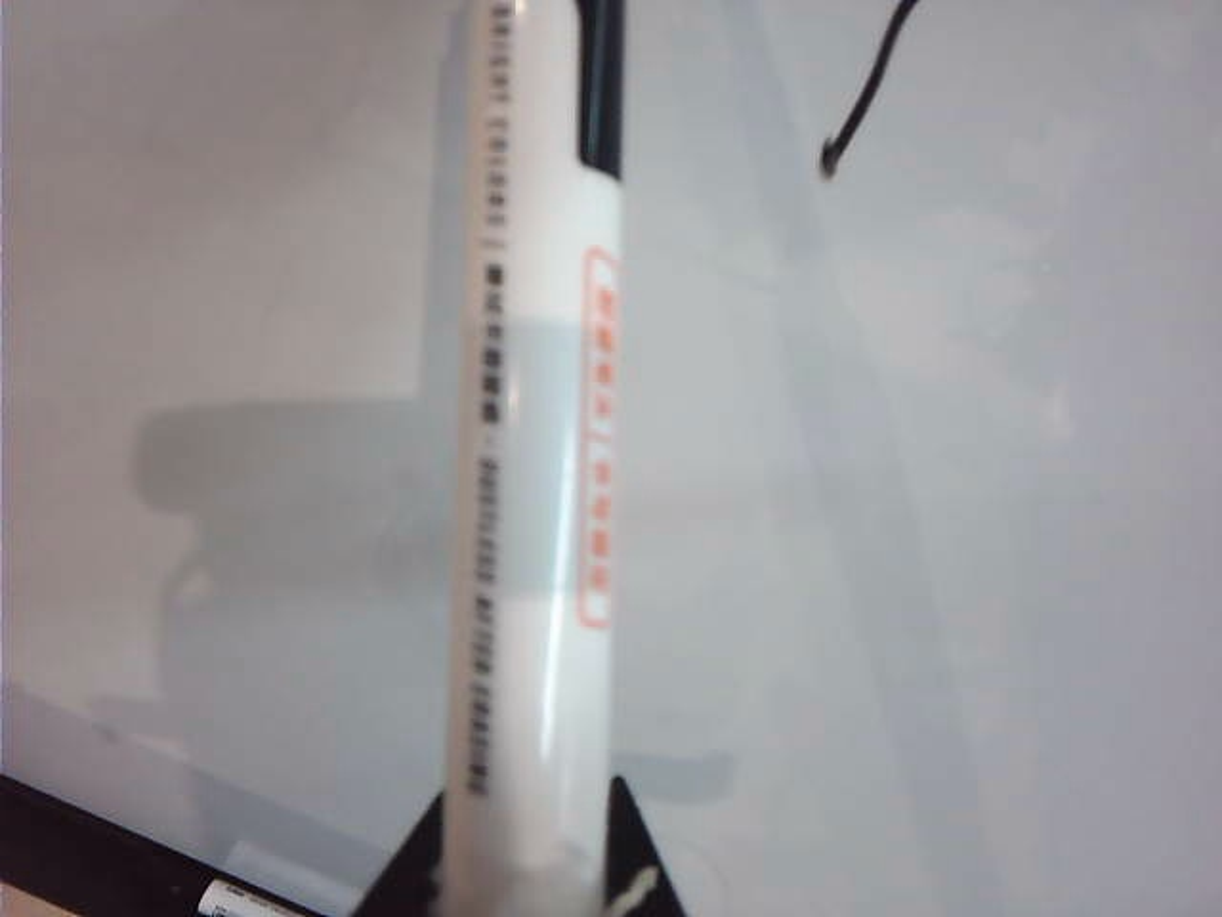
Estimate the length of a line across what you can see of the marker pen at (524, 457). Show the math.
Actual size ≈ 1.5 cm
Edges: (460, 455), (611, 461)
Size in pixels = √((611 - 460)² + (461 - 455)²) = 151 px
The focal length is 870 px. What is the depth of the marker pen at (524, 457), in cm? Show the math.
Depth = focal length × actual size / size in pixels = 870 × 1.5 / 151 = 8.6 cm
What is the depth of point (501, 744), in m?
0.079
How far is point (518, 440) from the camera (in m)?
0.082
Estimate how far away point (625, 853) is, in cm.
8.5
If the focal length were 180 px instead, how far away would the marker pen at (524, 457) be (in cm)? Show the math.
Depth = focal length × actual size / size in pixels = 180 × 1.5 / 151 = 1.8 cm
